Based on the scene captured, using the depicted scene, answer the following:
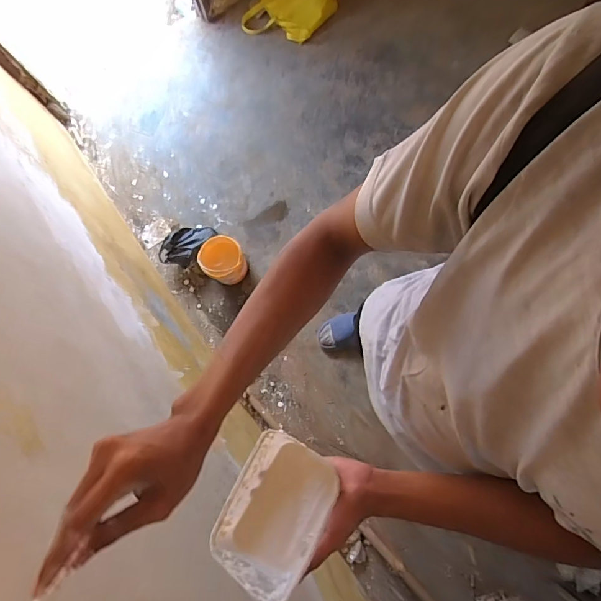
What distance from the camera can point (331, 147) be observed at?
6.230 feet

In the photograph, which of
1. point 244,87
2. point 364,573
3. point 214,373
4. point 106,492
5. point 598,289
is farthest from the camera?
point 244,87

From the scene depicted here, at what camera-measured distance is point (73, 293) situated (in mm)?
862

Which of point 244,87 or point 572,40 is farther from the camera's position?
point 244,87

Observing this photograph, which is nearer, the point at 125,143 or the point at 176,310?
the point at 176,310

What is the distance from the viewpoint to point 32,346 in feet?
2.021

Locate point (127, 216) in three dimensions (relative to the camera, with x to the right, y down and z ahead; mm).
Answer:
(-730, -351, 1760)

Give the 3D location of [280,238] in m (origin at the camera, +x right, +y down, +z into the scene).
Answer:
(-0.082, -0.249, 1.678)

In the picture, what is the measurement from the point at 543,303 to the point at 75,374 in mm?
682

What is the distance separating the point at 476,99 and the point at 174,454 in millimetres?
338

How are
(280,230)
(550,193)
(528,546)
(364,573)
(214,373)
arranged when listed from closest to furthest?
1. (550,193)
2. (214,373)
3. (528,546)
4. (364,573)
5. (280,230)

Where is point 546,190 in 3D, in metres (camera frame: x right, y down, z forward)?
(0.134, -0.059, 0.230)

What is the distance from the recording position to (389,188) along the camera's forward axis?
0.346 meters

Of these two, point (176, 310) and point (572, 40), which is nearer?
point (572, 40)

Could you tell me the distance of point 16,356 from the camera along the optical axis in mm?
568

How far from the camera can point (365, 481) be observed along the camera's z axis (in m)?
0.498

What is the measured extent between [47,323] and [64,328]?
44 millimetres

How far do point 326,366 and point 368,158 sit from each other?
3.024ft

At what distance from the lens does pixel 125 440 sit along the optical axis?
33.3cm

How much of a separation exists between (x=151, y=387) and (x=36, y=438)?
42.7cm

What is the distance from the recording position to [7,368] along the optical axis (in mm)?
531

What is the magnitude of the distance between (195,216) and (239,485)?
1.403 m

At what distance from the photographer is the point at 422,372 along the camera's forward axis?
486 millimetres
